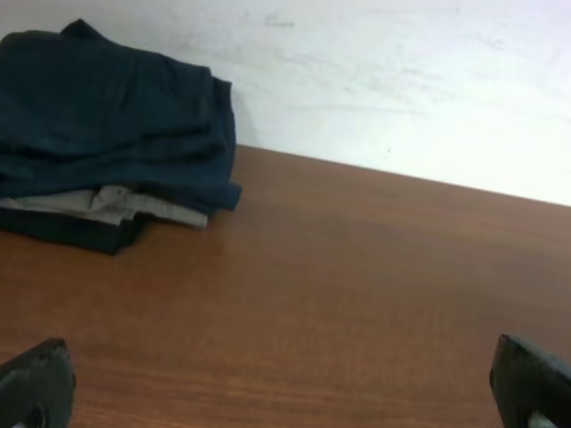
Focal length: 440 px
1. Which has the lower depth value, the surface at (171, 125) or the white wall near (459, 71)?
surface at (171, 125)
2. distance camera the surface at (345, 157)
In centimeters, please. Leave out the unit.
63.5
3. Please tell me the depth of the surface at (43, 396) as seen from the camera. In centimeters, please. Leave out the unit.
8.5
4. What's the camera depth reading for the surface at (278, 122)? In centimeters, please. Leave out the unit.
61.6
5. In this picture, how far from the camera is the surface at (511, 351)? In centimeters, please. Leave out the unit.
8.8
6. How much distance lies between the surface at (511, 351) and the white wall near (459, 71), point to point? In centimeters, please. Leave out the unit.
55.8
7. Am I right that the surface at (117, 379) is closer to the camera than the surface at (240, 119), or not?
yes
